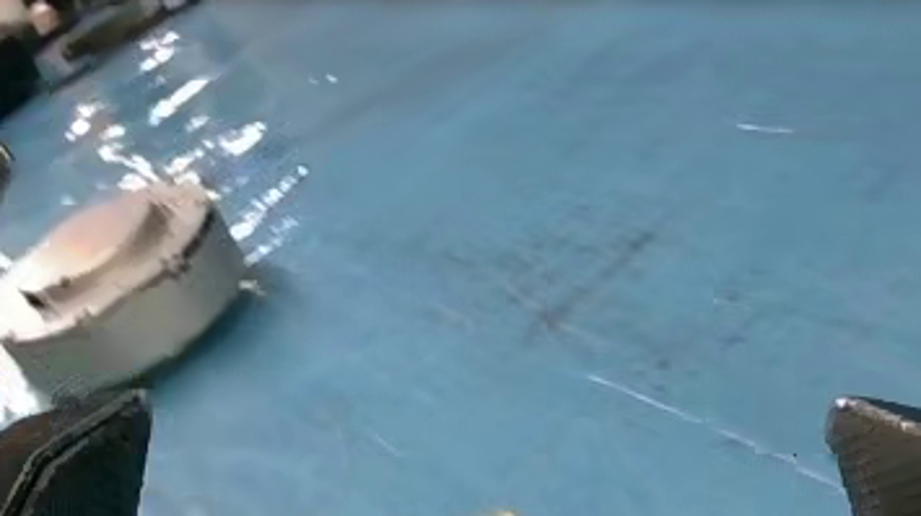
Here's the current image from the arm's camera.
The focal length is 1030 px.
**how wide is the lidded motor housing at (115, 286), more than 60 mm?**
Yes.

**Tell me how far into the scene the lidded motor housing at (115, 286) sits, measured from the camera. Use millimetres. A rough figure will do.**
346

